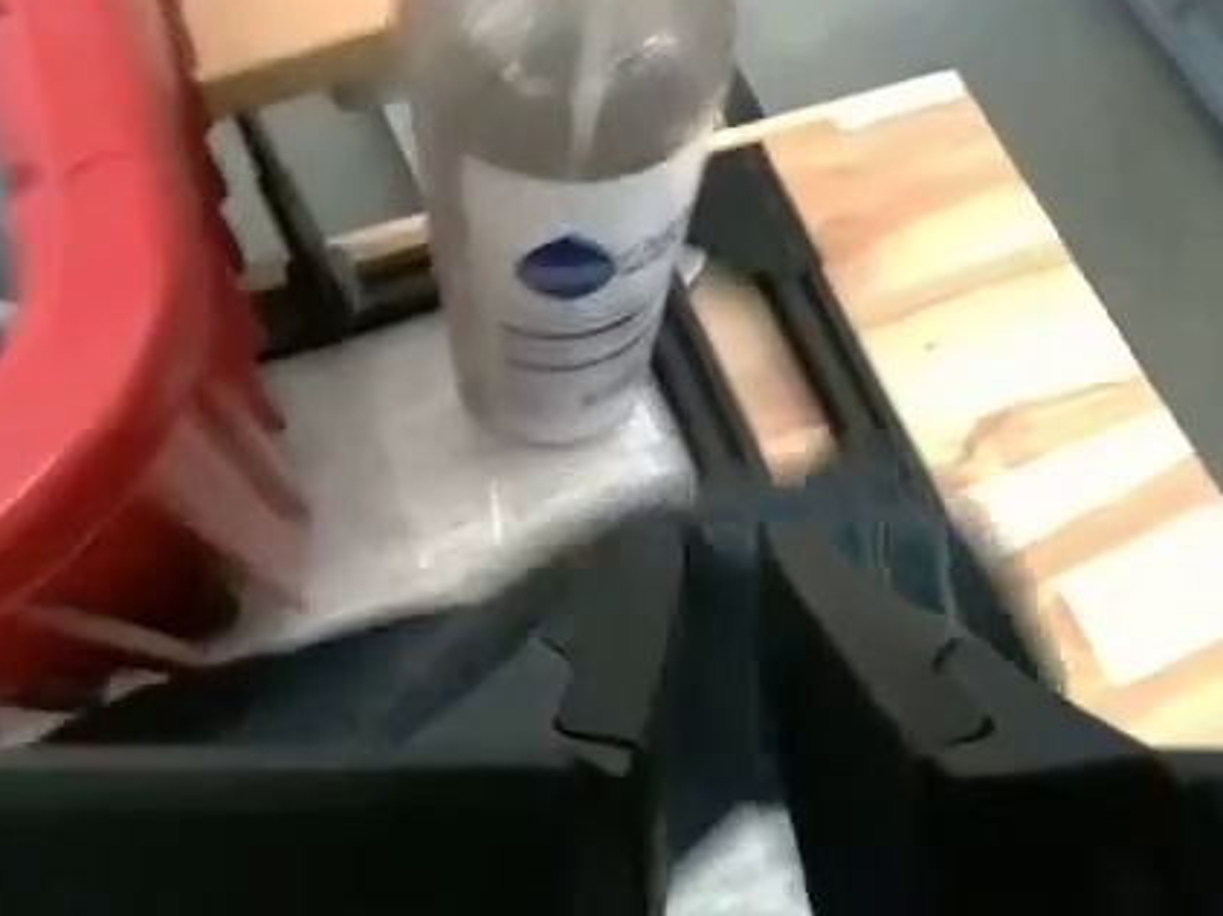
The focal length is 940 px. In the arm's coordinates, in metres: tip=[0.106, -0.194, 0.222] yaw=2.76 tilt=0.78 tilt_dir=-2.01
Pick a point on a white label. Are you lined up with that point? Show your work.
White label: pixel (572, 247)
Where the gripper would land, going straight down: (613, 729)
Error right in the image ≈ -0.018 m
Error up in the image ≈ 0.094 m
Image right, in the arm's axes = (cos(yaw), sin(yaw)) = (cos(2.76), sin(2.76)) = (-0.928, 0.372)
Image up, in the arm's axes = (-sin(yaw), cos(yaw)) = (-0.372, -0.928)
Move = error right × image right + error up × image up = -0.018 × (-0.928, 0.372) + 0.094 × (-0.372, -0.928) = (-0.018, -0.094) m
New position = tip + move = (0.106, -0.194) + (-0.018, -0.094) = (0.088, -0.288) m
Length of the move = √((-0.018)² + (-0.094)²) = 0.096 m
Lined up (within 0.02 m)? 0.096 ≥ 0.02, so no
